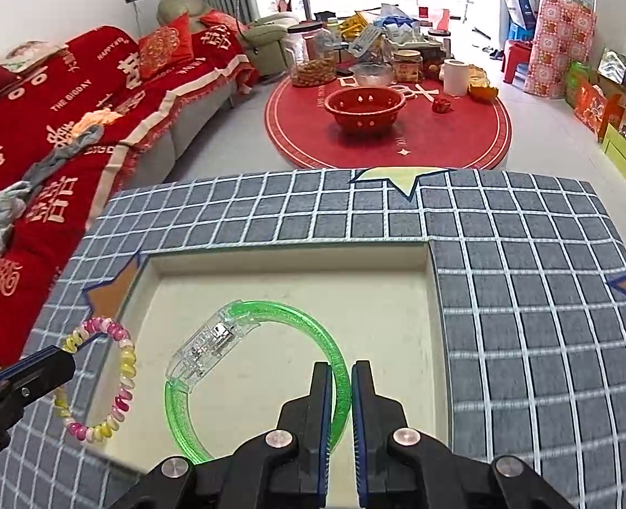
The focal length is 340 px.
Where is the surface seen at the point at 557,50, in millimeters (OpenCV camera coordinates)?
(1553, -1421, 1481)

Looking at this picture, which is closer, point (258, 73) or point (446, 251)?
point (446, 251)

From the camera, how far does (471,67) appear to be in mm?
806

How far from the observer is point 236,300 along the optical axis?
1.038 ft

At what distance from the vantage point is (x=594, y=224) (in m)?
0.296

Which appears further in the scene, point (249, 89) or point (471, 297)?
point (249, 89)

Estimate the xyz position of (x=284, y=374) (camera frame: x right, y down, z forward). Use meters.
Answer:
(-0.023, 0.093, 0.252)

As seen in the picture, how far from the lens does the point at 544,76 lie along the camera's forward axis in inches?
65.12

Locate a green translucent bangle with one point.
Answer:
(317, 329)

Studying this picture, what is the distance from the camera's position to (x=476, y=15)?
2.955 m

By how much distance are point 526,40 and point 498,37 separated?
0.504 metres

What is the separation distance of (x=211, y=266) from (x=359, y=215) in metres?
0.166

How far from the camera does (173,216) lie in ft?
1.431

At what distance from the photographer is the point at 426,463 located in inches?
2.30

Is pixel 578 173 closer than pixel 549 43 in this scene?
Yes

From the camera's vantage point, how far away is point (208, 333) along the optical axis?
13.5 centimetres

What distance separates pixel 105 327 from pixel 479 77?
1051 millimetres

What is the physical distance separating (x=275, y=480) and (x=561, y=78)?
8.608 ft
